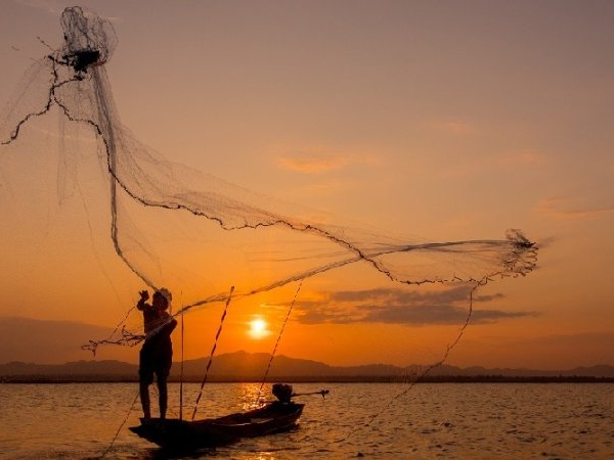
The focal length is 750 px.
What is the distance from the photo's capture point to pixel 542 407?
75.2m

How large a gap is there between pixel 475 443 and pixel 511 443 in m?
1.85

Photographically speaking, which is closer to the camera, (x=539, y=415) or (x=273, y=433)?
(x=273, y=433)

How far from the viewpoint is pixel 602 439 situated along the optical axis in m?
40.1

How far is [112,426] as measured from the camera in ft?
139

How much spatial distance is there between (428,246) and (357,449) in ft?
55.3

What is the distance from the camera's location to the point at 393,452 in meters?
31.8

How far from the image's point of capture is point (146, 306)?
21.1 m

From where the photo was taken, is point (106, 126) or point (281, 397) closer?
point (106, 126)

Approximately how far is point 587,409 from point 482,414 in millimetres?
16847

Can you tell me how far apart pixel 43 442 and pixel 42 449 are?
3.36 m

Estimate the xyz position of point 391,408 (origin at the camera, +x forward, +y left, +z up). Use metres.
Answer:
(66.71, -7.58, -16.03)

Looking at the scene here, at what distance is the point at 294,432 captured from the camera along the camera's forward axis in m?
38.2

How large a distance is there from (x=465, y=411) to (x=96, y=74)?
5532cm

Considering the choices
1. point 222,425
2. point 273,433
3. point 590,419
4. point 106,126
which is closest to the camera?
point 106,126

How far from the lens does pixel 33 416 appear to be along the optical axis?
51.3 m

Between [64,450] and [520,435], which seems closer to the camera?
[64,450]

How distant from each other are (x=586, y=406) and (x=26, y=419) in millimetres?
56458

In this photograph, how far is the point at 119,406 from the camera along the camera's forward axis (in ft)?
220

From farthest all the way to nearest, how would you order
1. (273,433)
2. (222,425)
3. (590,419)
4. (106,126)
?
(590,419) > (273,433) > (222,425) > (106,126)

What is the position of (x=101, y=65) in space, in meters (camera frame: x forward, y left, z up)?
(17.15, 4.69, 3.75)

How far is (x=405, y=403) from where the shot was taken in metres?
77.7

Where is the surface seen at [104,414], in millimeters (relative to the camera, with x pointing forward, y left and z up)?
(54137, 14578, -13335)
